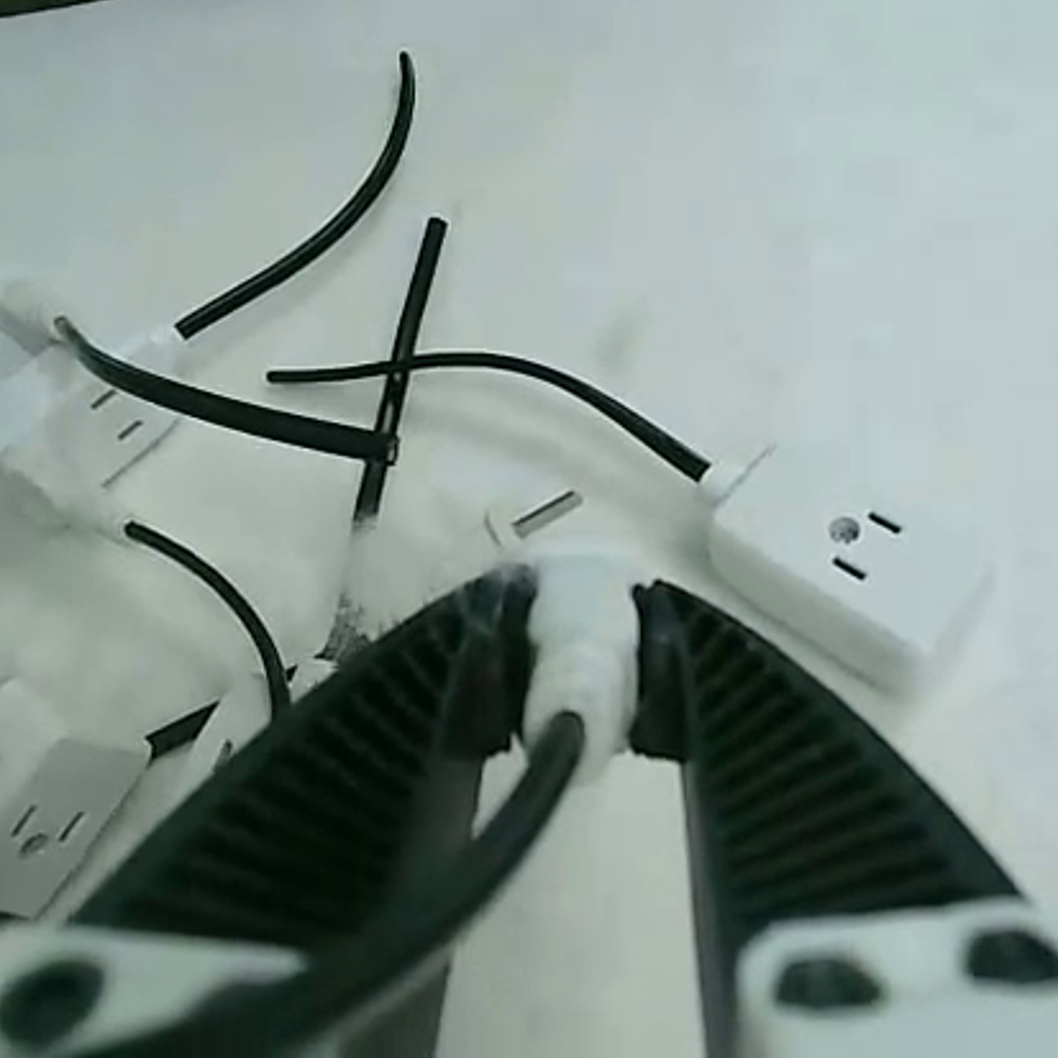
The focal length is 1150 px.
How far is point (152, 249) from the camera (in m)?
0.334
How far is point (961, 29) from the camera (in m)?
0.312
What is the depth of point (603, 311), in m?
0.285
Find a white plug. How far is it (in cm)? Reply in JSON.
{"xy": [841, 559], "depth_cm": 21.3}
